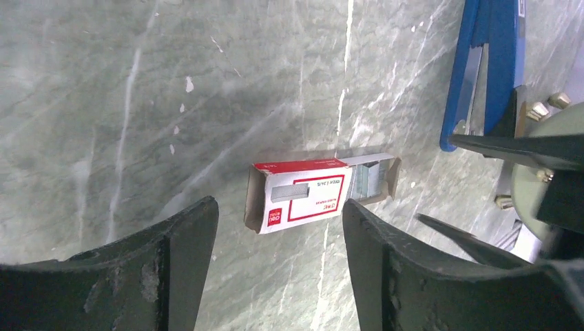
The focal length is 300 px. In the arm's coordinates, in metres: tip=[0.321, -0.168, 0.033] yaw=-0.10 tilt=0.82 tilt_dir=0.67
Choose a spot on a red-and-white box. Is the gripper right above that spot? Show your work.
Red-and-white box: pixel (297, 189)
Where the gripper would land: (261, 190)
Error right in the image ≈ 0.024 m
Error up in the image ≈ -0.005 m
Image right, in the arm's axes = (cos(yaw), sin(yaw)) = (cos(-0.10), sin(-0.10)) = (0.995, -0.100)
Image up, in the arm's axes = (-sin(yaw), cos(yaw)) = (0.100, 0.995)
Move = error right × image right + error up × image up = 0.024 × (0.995, -0.100) + (-0.005) × (0.100, 0.995) = (0.023, -0.007) m
Goal = tip + move = (0.321, -0.168) + (0.023, -0.007) = (0.344, -0.175) m
Distance to move = √(0.023² + (-0.007)²) = 0.024 m
Lined up (within 0.02 m)? 0.024 ≥ 0.02, so no
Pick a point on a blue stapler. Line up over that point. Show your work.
Blue stapler: pixel (493, 17)
Where the gripper would land: (261, 190)
Error right in the image ≈ 0.218 m
Error up in the image ≈ 0.101 m
Image right, in the arm's axes = (cos(yaw), sin(yaw)) = (cos(-0.10), sin(-0.10)) = (0.995, -0.100)
Image up, in the arm's axes = (-sin(yaw), cos(yaw)) = (0.100, 0.995)
Move = error right × image right + error up × image up = 0.218 × (0.995, -0.100) + 0.101 × (0.100, 0.995) = (0.227, 0.079) m
Goal = tip + move = (0.321, -0.168) + (0.227, 0.079) = (0.548, -0.089) m
Distance to move = √(0.227² + 0.079²) = 0.240 m
Lined up already (within 0.02 m)? 0.240 ≥ 0.02, so no
